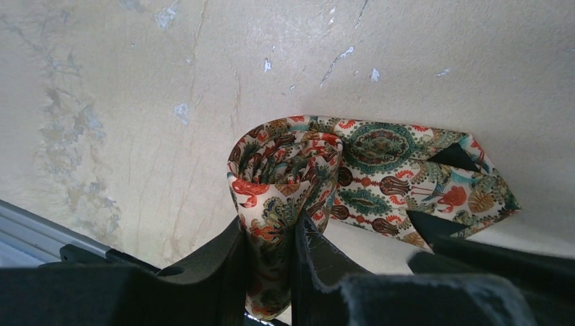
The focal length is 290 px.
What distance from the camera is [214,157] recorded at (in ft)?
0.779

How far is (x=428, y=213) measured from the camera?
7.02 inches

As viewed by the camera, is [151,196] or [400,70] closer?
[400,70]

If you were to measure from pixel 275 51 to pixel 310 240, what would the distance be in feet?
0.448

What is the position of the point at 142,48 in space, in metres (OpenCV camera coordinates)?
(-0.118, -0.092, 0.228)

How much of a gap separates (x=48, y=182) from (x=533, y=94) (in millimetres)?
455

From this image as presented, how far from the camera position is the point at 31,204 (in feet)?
1.208

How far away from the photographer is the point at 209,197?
0.834ft

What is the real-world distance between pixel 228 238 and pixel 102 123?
0.787ft

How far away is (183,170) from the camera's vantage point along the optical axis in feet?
0.835

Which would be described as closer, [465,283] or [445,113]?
[465,283]

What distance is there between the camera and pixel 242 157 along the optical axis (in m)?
0.145

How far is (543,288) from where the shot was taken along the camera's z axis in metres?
0.108

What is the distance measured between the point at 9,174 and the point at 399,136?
0.459 meters

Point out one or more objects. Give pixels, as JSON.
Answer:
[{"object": "tie", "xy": [380, 163]}]

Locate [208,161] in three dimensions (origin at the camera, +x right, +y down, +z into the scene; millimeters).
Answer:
(-69, -4, 241)

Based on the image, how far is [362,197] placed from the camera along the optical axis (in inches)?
7.41
